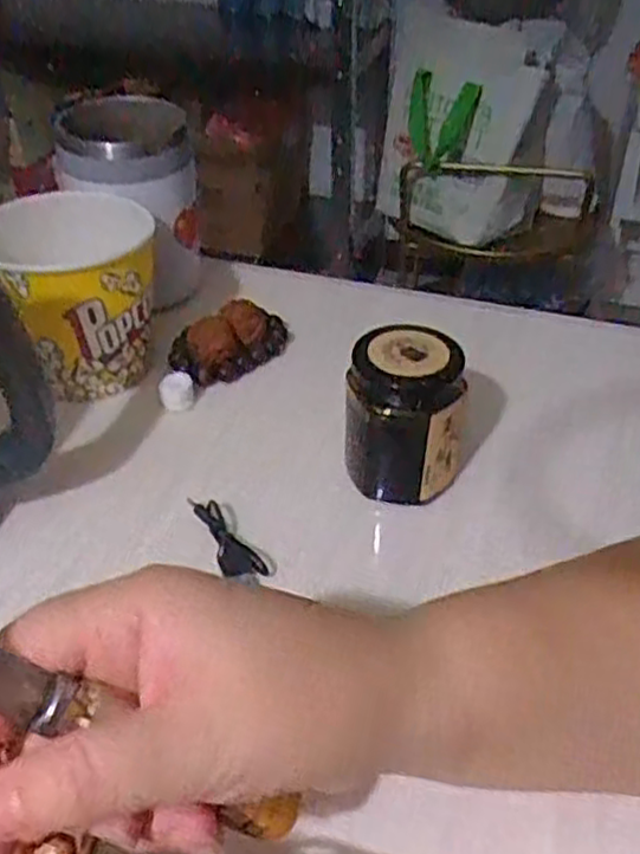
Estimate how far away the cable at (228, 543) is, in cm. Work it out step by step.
Endpoints: (189, 499), (258, 577)
True size: about 5.6 cm
Size in the image = sqrt((258 - 189)^2 + (577 - 499)^2) = 104 px
Focal length: about 820 px
Depth = focal length * true size / size in the image = 820 * 5.6 / 104 = 44.2 cm
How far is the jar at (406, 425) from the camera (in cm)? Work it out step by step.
Endpoints: (405, 324), (405, 505)
True size: about 10.1 cm
Size in the image = 505 - 324 = 181 px
Depth = focal length * true size / size in the image = 820 * 10.1 / 181 = 45.8 cm
